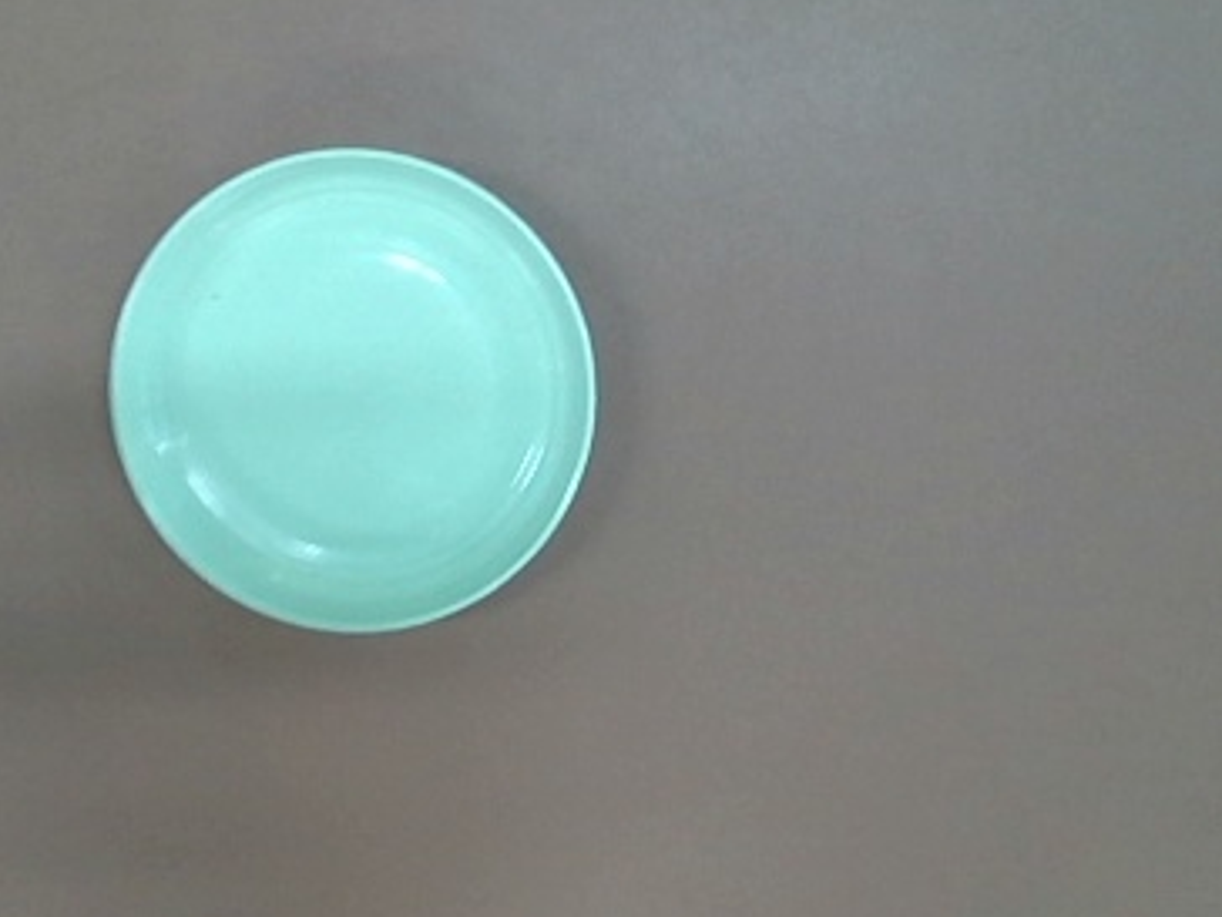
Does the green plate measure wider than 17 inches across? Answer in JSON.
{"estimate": false}

